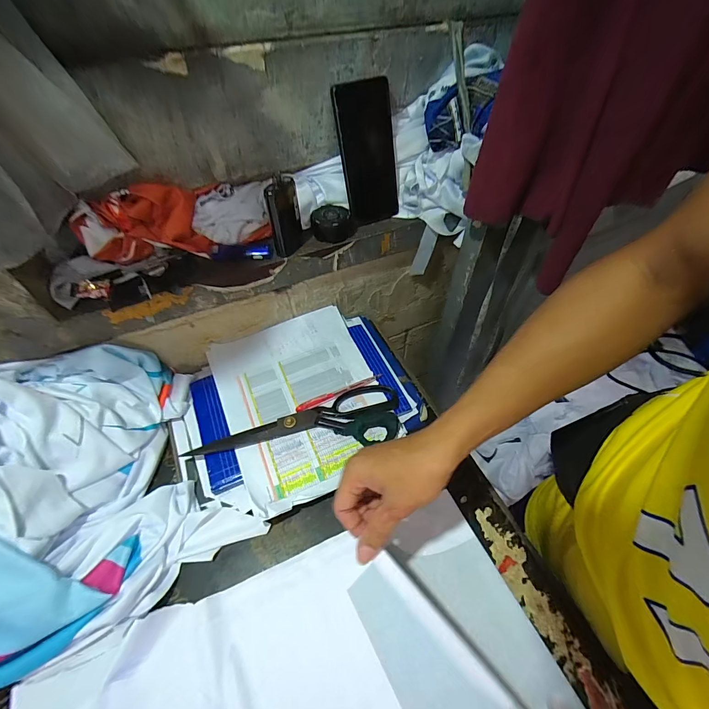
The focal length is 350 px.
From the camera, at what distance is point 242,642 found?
0.359 meters

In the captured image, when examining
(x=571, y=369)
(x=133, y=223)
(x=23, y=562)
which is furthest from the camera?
(x=133, y=223)

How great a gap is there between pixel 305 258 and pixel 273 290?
0.228 ft

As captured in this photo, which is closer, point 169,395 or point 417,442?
point 417,442

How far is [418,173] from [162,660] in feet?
2.153

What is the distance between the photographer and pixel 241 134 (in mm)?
435

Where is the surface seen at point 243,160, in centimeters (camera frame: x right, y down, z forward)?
(-14.0, -24.6, 45.6)

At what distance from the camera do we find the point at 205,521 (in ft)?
1.377

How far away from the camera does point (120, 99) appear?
0.359 metres

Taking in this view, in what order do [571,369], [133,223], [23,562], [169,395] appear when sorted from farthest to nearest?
[169,395] > [133,223] > [23,562] > [571,369]

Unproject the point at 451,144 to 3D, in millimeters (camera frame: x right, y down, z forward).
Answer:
(132, -283, 476)

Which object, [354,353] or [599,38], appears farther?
[354,353]

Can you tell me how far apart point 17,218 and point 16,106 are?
94 millimetres

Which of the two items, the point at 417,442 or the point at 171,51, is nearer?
the point at 417,442

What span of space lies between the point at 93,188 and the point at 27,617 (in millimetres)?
441

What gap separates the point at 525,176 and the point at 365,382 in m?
0.334

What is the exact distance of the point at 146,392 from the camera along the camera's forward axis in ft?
1.627

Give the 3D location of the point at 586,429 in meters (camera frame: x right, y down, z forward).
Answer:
(0.298, 0.096, 0.437)

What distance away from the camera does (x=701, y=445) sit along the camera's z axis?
215mm

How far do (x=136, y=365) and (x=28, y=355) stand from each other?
0.109 metres

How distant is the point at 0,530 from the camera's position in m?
0.352

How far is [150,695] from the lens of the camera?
333mm

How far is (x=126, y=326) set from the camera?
1.493 ft
